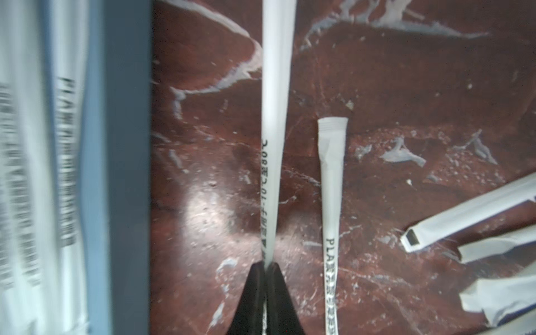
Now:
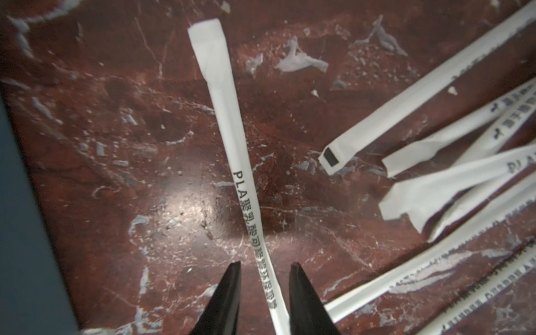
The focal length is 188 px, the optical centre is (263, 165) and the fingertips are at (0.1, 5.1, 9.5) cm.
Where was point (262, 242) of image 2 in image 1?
[334, 300]
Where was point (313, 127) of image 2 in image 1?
[401, 209]
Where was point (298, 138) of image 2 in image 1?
[385, 216]
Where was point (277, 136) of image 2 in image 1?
[368, 212]
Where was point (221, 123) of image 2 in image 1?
[326, 197]
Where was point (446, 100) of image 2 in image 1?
[525, 206]
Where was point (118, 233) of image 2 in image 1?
[207, 270]
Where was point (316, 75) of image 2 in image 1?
[413, 168]
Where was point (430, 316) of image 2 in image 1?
out of view
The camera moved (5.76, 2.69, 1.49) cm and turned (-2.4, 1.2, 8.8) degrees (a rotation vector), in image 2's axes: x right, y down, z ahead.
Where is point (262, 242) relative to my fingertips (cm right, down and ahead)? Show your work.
In image 1: (334, 300)
Lens distortion: small
Without the rotation = (334, 300) rotated by (2.4, -1.2, -8.8) degrees = (346, 276)
Parallax in x = 346 - 262 = 84 px
Pixels from centre = 346 - 263 = 83 px
Depth = (focal length * move right - pixels from centre * move ahead) / parallax = (188 * 5.76 - 83 * 1.49) / 84 = (1082.88 - 123.67) / 84 = 959.21 / 84 = 11.4 cm
Right of the camera: about 0.0 cm
Down from the camera: about 4.4 cm
From the fingertips = (right, down, depth) - fingertips = (0.0, 4.4, 11.4) - (0.1, 5.1, 9.5) = (-0.1, -0.7, 1.9) cm
Would closing now pinch that exact spot? no
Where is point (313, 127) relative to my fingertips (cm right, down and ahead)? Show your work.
In image 1: (401, 209)
Lens distortion: small
Without the rotation = (401, 209) rotated by (2.4, -1.2, -8.8) degrees = (399, 179)
Parallax in x = 399 - 313 = 86 px
Pixels from centre = 399 - 263 = 136 px
Depth = (focal length * move right - pixels from centre * move ahead) / parallax = (188 * 5.76 - 136 * 1.49) / 86 = (1082.88 - 202.64) / 86 = 880.24 / 86 = 10.2 cm
Right of the camera: about 2.7 cm
Down from the camera: about -1.9 cm
From the fingertips = (right, down, depth) - fingertips = (2.7, -1.9, 10.2) - (0.1, 5.1, 9.5) = (2.6, -7.0, 0.7) cm
Would closing now pinch that exact spot? no
